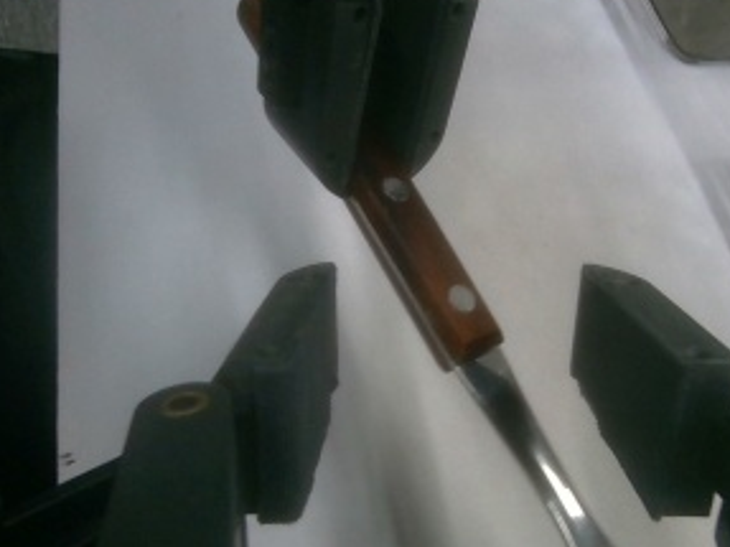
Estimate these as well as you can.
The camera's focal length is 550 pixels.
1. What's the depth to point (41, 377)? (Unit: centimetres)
Point (41, 377) sits about 18cm away.
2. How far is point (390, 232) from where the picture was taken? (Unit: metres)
It's roughly 0.11m from the lens.
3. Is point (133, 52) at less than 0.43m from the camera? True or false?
True.
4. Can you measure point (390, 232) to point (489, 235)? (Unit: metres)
They're about 0.08m apart.
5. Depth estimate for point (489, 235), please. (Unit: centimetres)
About 18cm.
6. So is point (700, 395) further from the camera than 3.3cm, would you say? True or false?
True.
